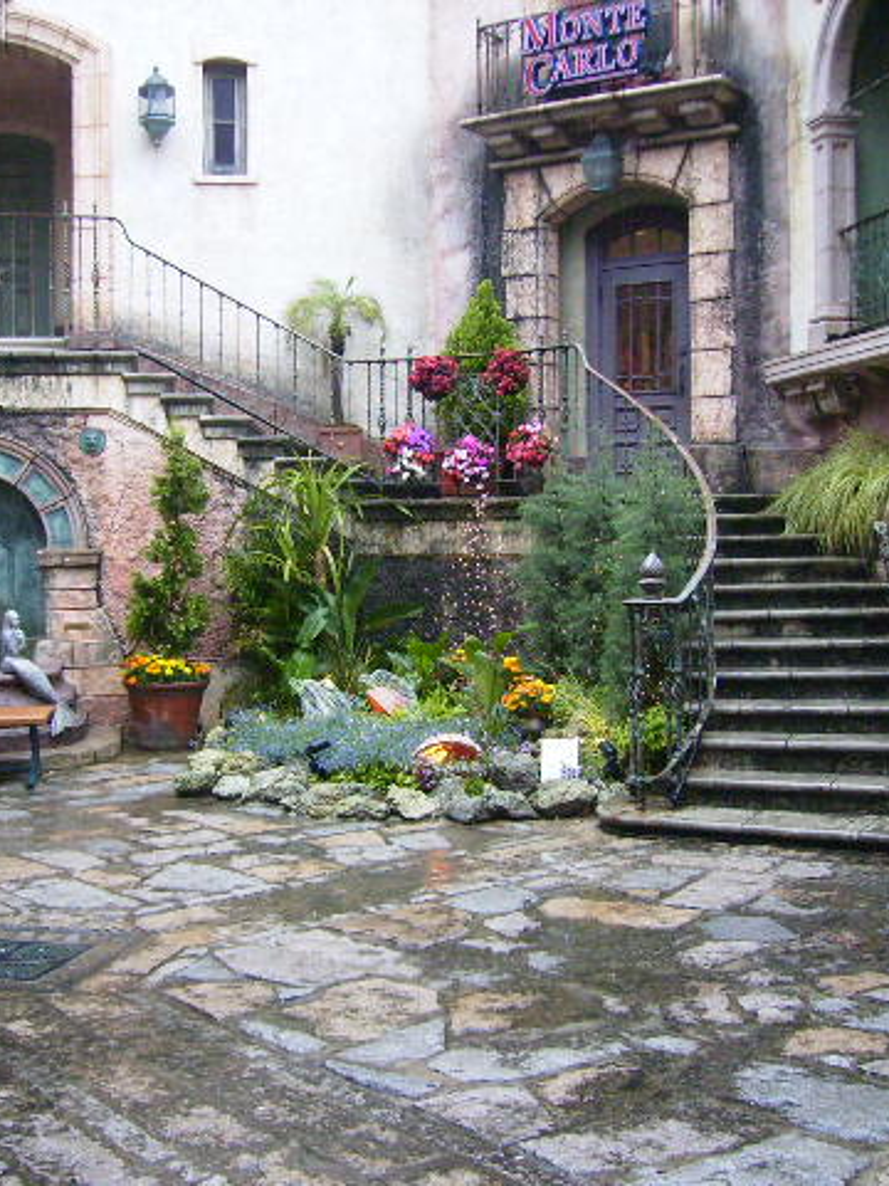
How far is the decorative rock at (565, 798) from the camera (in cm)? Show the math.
Edge pixels: (531, 799), (598, 797)
Physical size ≈ 36.5 cm
Apparent size = √((598 − 531)² + (799 − 797)²) = 67 px
Focal length ≈ 1480 px
Depth = focal length × physical size ÷ apparent size = 1480 × 36.5 ÷ 67 = 806.3 cm
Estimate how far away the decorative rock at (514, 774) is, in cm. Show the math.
Edge pixels: (483, 767), (539, 767)
Physical size ≈ 32.0 cm
Apparent size = 539 − 483 = 56 px
Depth = focal length × physical size ÷ apparent size = 1480 × 32.0 ÷ 56 = 845.7 cm
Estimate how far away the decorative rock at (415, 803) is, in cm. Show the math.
Edge pixels: (385, 799), (439, 805)
Physical size ≈ 29.9 cm
Apparent size = √((439 − 385)² + (805 − 799)²) = 54 px
Depth = focal length × physical size ÷ apparent size = 1480 × 29.9 ÷ 54 = 819.5 cm
